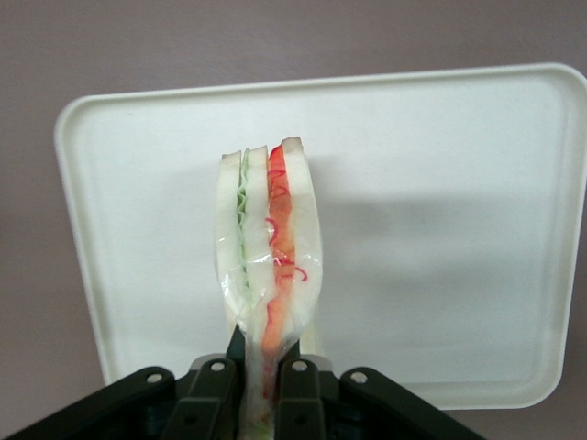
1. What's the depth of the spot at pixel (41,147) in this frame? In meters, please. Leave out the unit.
0.274
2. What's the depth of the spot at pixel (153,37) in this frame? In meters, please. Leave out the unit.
0.252
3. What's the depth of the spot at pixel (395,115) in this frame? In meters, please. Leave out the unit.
0.253
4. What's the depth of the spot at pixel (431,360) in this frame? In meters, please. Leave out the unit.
0.294
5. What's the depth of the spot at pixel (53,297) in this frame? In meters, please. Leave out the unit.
0.303
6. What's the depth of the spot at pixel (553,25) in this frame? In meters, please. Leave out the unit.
0.236
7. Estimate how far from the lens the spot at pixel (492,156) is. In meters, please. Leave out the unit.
0.255
